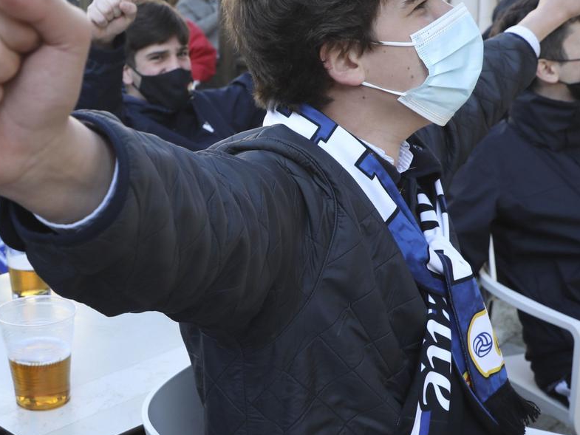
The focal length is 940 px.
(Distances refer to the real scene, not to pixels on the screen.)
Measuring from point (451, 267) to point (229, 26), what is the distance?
555 millimetres

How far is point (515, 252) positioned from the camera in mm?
2701

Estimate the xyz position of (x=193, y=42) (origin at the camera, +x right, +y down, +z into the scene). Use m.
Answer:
(-0.58, -1.04, 5.64)

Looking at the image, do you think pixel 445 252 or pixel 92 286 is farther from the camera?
pixel 445 252

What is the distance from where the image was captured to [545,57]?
2.67 metres

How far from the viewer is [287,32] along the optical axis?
1471 millimetres

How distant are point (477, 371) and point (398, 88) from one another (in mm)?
444

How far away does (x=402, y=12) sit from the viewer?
1524 mm

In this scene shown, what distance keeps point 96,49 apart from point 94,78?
0.10 meters

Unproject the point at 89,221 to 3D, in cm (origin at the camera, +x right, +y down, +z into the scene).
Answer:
(-17, 0, 78)

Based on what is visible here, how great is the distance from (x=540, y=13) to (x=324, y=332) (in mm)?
1438

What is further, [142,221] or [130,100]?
[130,100]

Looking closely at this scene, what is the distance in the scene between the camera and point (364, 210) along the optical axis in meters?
1.31

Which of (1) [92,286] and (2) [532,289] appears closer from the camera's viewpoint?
(1) [92,286]

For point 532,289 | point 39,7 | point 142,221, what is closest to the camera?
point 39,7

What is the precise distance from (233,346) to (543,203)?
5.22ft

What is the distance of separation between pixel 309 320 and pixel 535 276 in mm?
1587

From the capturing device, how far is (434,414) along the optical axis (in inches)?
52.2

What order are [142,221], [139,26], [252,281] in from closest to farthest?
[142,221] → [252,281] → [139,26]

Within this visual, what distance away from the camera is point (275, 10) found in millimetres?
1478

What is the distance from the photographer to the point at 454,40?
156 centimetres

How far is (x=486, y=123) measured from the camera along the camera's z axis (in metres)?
2.16

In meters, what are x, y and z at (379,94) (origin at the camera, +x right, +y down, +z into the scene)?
(0.13, -0.19, 1.53)
